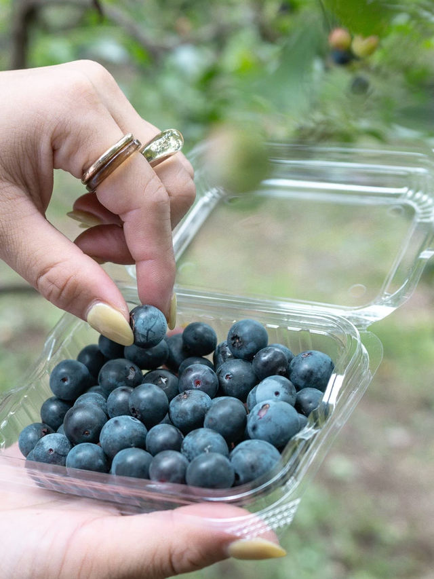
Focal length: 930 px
Let me know how far beyond the blueberry near 273,422 the surface at 293,97 sits along the viewing direction. [metres] Answer in a sentence.
Answer:
With the blueberry near 273,422 set to zero depth, the surface at 293,97 sits at 0.052 m.
What is the distance between the surface at 9,416 and the blueberry near 273,422, measured point to point in metres? Answer in a sentence.
Answer:
From the surface at 9,416 to the blueberry near 273,422 it is 0.096 m.
the depth at the surface at 192,491 in metres? Answer in a sentence.
Answer:
The camera sees the surface at 192,491 at a depth of 0.249 m.
The surface at 69,473 is how far from the camera in metres? Answer in a sentence.
Answer:
From the lens, the surface at 69,473 is about 0.264 m away.
Could you estimate how far the surface at 9,416 is from the camera in metres? Answer in a sentence.
Answer:
Measured from the camera, the surface at 9,416 is 0.311 m away.
how far the surface at 69,473 from the surface at 192,491
[metres] Answer in a sentence.
Answer:
The real-world distance between the surface at 69,473 and the surface at 192,491 is approximately 0.039 m.
